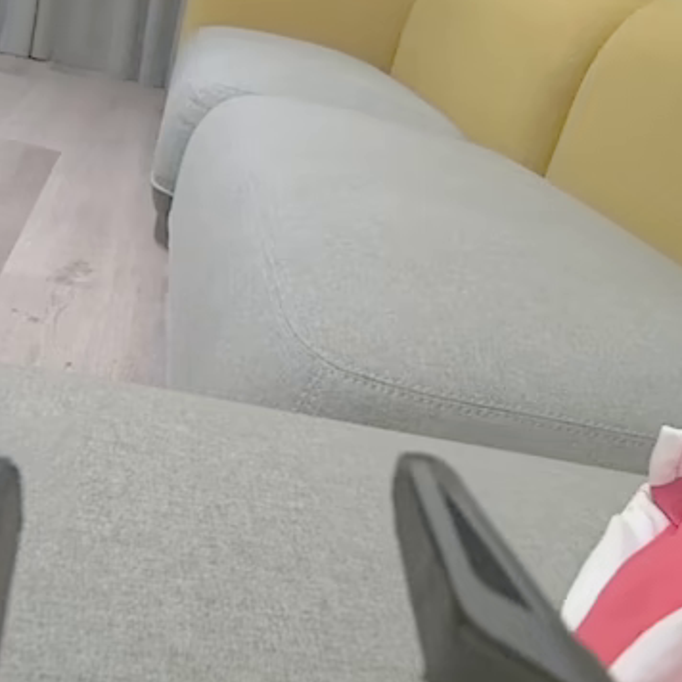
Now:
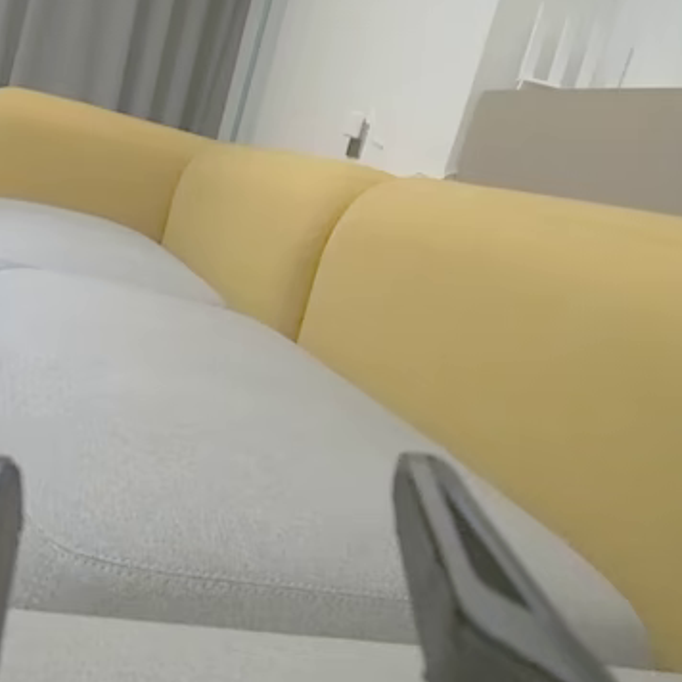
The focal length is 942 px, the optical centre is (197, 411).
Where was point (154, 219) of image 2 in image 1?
[383, 47]
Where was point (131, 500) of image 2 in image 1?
[400, 321]
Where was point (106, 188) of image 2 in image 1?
[333, 16]
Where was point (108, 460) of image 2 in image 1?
[373, 281]
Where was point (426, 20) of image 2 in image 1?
out of view
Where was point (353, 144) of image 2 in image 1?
out of view
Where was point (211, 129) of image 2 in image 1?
out of view
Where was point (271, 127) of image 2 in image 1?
out of view
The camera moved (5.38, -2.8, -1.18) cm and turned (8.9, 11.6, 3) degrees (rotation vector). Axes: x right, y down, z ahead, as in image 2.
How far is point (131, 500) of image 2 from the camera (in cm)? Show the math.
Same point in image 1: (400, 321)
Lens distortion: small
Without the rotation = (400, 321) rotated by (-8.9, -11.6, -3) degrees = (205, 463)
Shift in x = 205 - 131 = 74 px
Pixels from centre = 205 - 197 = 8 px
Depth = (focal length * move right - pixels from centre * move ahead) / shift = (942 * 5.38 - 8 * (-1.18)) / 74 = (5067.96 - (-9.44)) / 74 = 5077.4 / 74 = 68.6 cm
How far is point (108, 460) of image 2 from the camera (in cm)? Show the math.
Same point in image 1: (373, 281)
Lens distortion: small
Without the rotation = (373, 281) rotated by (-8.9, -11.6, -3) degrees = (176, 426)
Shift in x = 176 - 108 = 68 px
Pixels from centre = 176 - 197 = -21 px
Depth = (focal length * move right - pixels from centre * move ahead) / shift = (942 * 5.38 - (-21) * (-1.18)) / 68 = (5067.96 - 24.78) / 68 = 5043.18 / 68 = 74.2 cm
